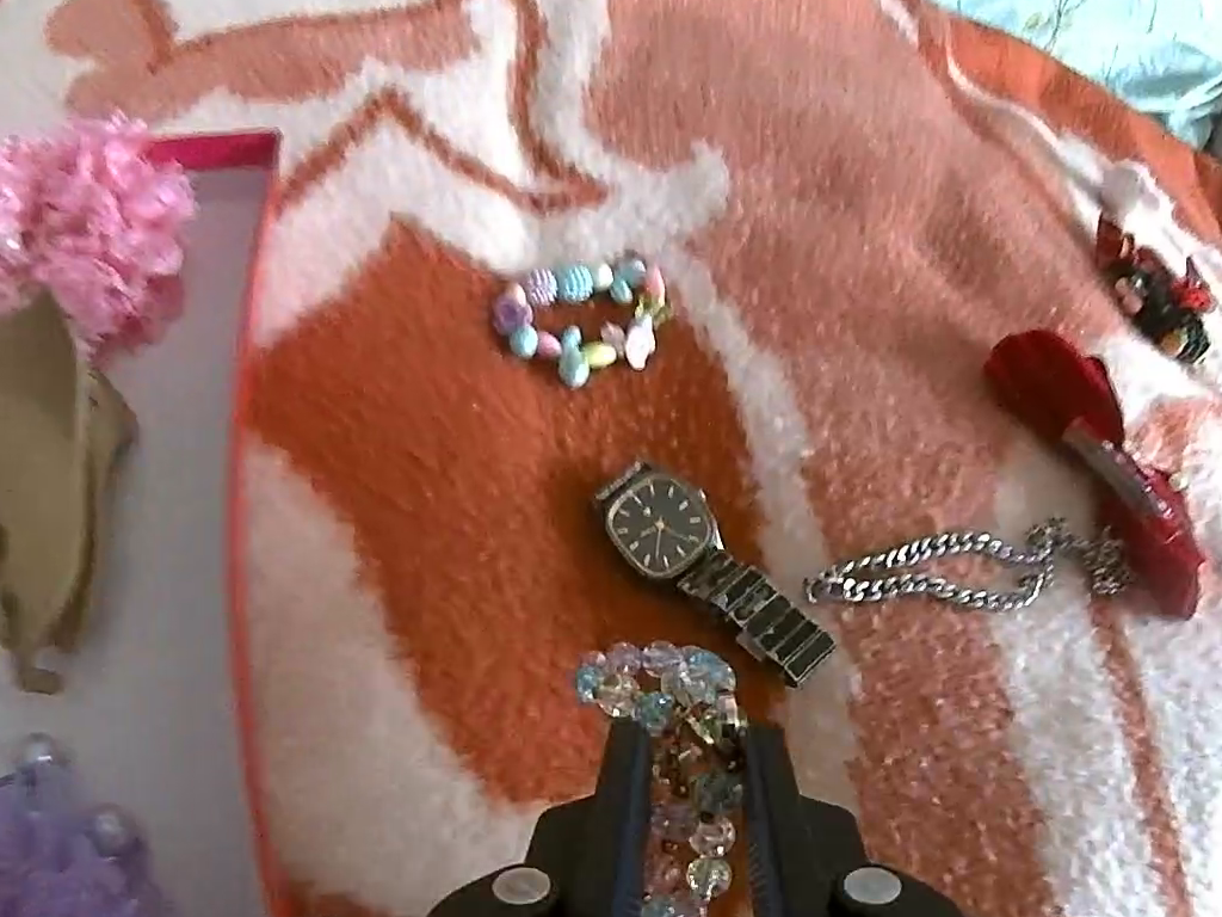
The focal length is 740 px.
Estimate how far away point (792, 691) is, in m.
0.191
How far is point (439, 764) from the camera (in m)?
0.153
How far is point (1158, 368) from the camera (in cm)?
32.5
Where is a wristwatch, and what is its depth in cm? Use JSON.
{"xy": [658, 518], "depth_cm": 20.8}
